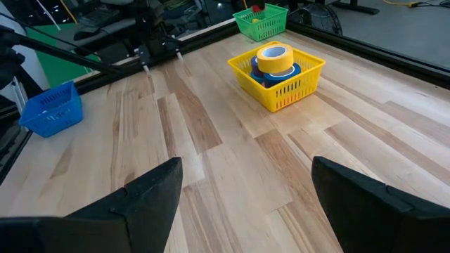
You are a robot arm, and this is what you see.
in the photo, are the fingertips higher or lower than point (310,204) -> higher
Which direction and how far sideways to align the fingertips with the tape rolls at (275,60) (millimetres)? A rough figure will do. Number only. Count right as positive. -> 63
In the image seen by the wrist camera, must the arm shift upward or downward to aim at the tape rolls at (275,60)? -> up
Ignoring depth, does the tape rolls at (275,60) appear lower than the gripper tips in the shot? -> no
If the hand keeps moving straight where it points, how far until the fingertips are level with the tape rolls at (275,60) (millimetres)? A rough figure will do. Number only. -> 279
